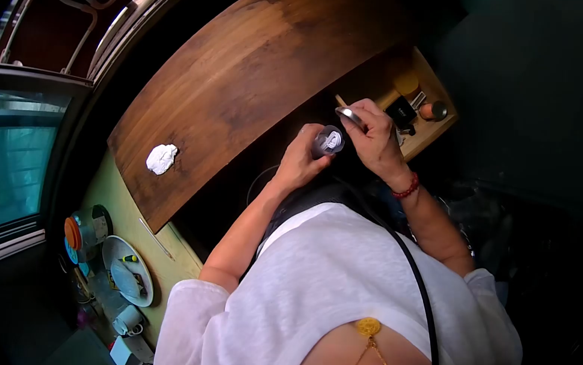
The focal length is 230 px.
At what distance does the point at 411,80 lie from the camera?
522mm

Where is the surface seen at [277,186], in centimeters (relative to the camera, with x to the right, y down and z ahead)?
(-2.4, 0.6, 38.4)

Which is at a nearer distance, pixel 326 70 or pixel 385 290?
pixel 385 290

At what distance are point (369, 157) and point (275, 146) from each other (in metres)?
0.404

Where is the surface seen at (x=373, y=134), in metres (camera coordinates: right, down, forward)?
(0.109, -0.065, 0.289)

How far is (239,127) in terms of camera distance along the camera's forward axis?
0.485m

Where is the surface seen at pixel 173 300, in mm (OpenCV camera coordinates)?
(-156, 150, 240)

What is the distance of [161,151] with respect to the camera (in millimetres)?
518

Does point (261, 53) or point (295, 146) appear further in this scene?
point (261, 53)

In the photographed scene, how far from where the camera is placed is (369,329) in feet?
0.530

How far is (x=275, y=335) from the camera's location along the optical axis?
0.157m

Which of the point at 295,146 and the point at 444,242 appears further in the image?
the point at 295,146

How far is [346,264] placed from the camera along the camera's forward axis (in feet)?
0.697

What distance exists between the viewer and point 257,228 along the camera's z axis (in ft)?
1.237

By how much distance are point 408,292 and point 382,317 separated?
0.037 metres

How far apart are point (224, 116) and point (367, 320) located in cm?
47.0

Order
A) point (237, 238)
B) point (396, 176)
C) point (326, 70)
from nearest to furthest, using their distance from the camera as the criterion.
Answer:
point (396, 176)
point (237, 238)
point (326, 70)

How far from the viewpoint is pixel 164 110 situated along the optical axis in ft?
1.664

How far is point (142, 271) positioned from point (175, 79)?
2.275 ft

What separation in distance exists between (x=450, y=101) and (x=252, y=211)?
0.541m

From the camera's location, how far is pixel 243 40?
45.9cm

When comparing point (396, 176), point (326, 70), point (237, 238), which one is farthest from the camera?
point (326, 70)

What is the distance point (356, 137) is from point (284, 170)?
0.141 meters
